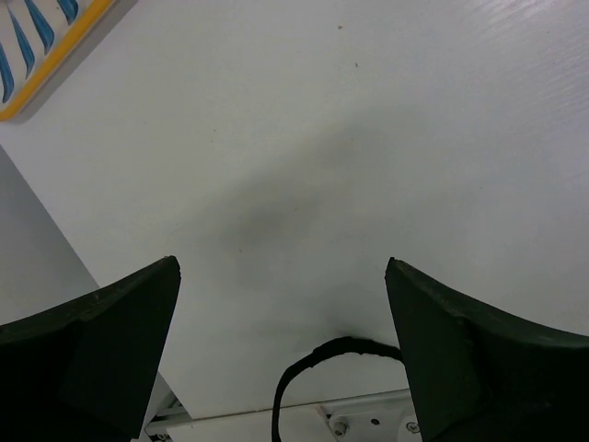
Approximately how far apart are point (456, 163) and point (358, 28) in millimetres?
86

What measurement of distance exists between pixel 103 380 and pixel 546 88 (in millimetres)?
207

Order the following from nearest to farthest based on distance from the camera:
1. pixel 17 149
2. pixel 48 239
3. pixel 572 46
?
1. pixel 572 46
2. pixel 17 149
3. pixel 48 239

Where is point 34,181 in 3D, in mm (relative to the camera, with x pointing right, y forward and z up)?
(-235, 318, 35)

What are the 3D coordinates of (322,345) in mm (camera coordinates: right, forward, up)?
(18, 271, -93)

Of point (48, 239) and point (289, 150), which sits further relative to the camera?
point (48, 239)

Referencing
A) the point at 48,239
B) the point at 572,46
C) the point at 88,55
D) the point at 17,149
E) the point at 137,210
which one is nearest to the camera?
the point at 572,46

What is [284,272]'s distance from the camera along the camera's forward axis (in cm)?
25.8

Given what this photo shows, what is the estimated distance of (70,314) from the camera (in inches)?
3.46

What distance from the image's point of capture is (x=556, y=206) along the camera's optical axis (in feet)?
0.595

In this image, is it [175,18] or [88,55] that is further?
[88,55]

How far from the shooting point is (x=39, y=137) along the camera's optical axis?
11.59 inches

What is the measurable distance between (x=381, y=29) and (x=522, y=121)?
0.082m

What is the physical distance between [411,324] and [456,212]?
10.5 centimetres

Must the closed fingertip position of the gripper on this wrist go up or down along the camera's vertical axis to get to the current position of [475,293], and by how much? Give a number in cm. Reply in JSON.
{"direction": "down", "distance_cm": 2.4}

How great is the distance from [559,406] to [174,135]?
0.245 m

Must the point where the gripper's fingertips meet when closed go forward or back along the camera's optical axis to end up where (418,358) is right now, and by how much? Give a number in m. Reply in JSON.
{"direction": "back", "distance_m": 0.038}

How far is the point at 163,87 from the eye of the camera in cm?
23.6

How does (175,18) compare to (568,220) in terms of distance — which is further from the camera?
(175,18)

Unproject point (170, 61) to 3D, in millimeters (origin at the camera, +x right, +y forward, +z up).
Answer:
(-81, 226, 101)

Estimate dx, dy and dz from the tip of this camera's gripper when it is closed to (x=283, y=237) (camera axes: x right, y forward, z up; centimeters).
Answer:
(-0.3, 9.7, 0.8)

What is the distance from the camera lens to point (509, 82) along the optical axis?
0.169 meters

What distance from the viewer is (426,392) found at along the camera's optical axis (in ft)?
0.342

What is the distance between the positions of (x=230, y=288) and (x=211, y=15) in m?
0.187

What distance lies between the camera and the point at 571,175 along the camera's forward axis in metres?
0.174

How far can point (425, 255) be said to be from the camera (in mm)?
215

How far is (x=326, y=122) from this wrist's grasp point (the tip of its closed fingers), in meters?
0.097
